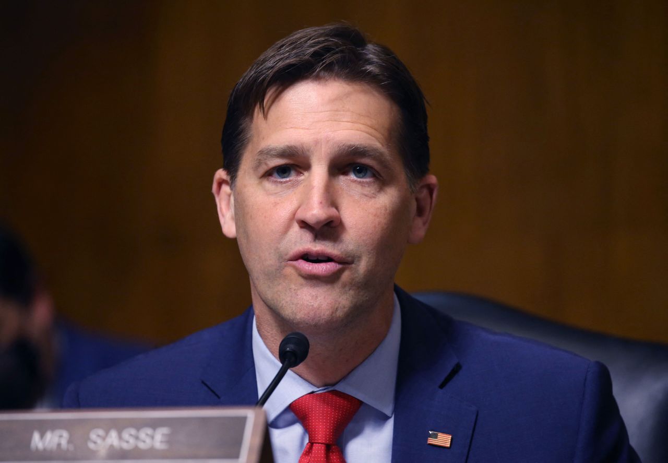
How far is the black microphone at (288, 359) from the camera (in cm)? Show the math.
Edge pixels: (291, 332), (262, 406)
Real span parallel to the image plane ≈ 5.8 cm
Span in pixels = sqrt((291 - 262)^2 + (406 - 332)^2) = 79 px
Focal length ≈ 3640 px
Depth = focal length * real span / span in pixels = 3640 * 5.8 / 79 = 267.2 cm
